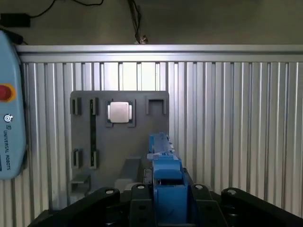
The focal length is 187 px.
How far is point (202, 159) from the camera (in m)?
0.404
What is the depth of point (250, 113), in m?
0.404
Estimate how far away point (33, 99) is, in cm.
39.4
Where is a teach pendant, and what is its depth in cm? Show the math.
Position in the image: (9, 108)
Opposite edges: (13, 45), (13, 178)
Apparent size = 178 - 45 = 133 px
Actual size ≈ 26.7 cm
Distance = focal length * actual size / apparent size = 187 * 26.7 / 133 = 37.5 cm
